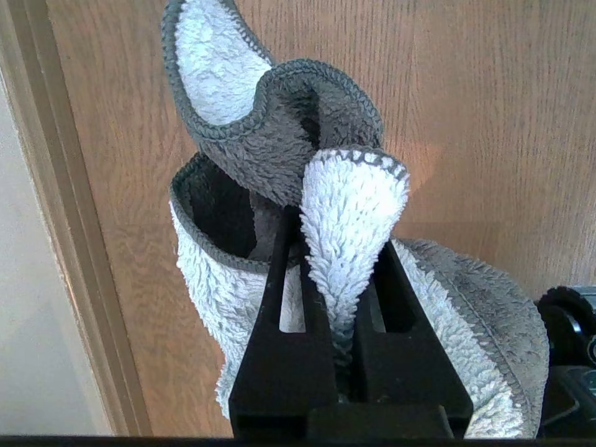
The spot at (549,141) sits 451 millimetres from the camera.
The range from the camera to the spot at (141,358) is 606 millimetres.
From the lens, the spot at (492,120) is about 442 millimetres away.
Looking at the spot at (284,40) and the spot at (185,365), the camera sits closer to the spot at (284,40).
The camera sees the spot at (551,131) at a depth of 447 millimetres.
